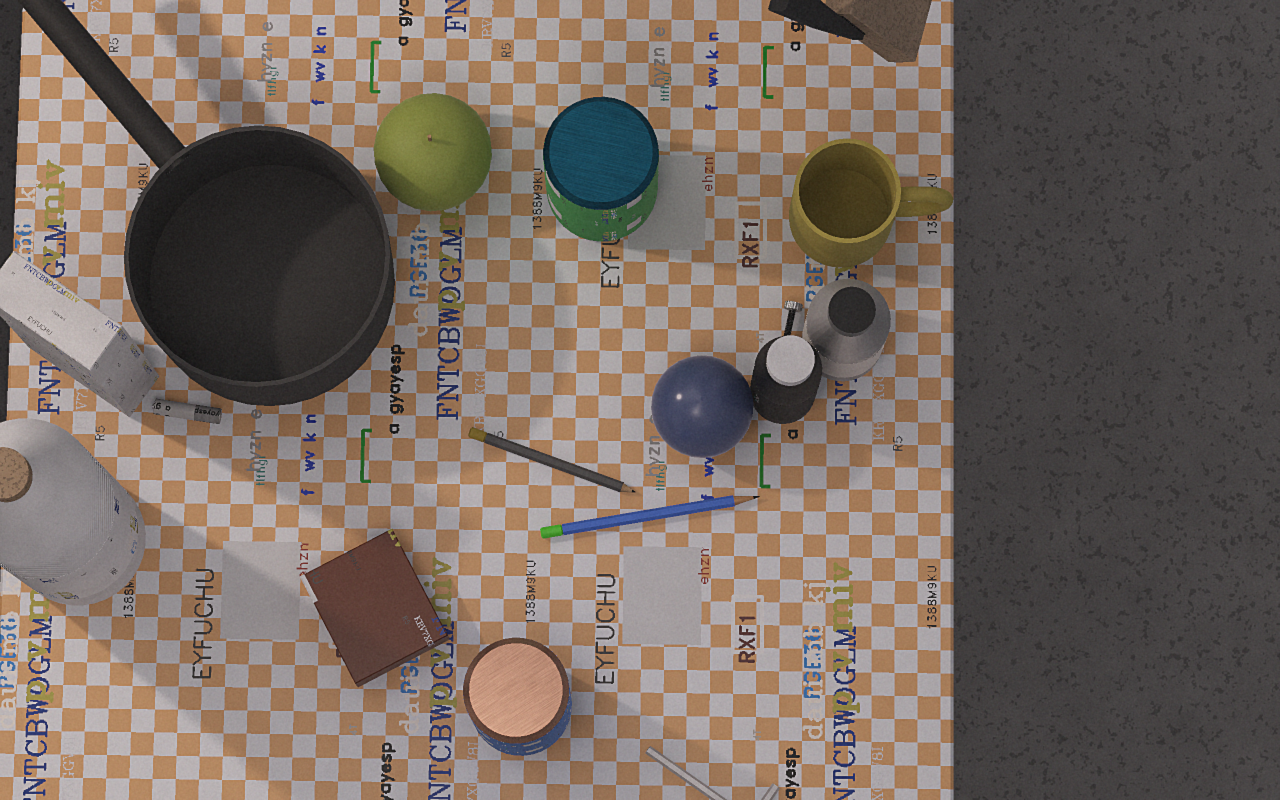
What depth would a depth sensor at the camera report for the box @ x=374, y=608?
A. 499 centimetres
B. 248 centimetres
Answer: B
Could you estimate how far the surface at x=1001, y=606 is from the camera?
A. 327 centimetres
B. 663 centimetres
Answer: A
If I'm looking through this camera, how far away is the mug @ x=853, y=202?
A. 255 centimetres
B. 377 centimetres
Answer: A
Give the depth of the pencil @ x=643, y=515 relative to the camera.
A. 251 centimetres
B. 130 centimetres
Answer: A
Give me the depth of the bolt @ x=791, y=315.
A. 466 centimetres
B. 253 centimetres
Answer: B
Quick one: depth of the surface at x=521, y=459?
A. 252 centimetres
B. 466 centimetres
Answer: A
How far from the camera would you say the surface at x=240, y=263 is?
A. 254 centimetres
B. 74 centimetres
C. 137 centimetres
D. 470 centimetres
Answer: A
